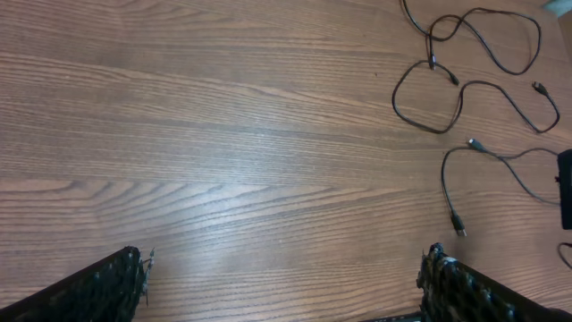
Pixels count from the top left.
Query: Estimate the distance between the camera and the spot at pixel (485, 109). In inches, please. No need to be exact. Leave out the unit.
Result: 25
Query: What is the depth separation between the spot at pixel (14, 58) and the spot at pixel (307, 84), the farther of the two? In inches, please. No need to be exact. Leave out the unit.
Result: 5
Query: So how far away from us is the spot at pixel (349, 308) in this picture? In inches, please. No need to be exact. Leave out the unit.
Result: 17
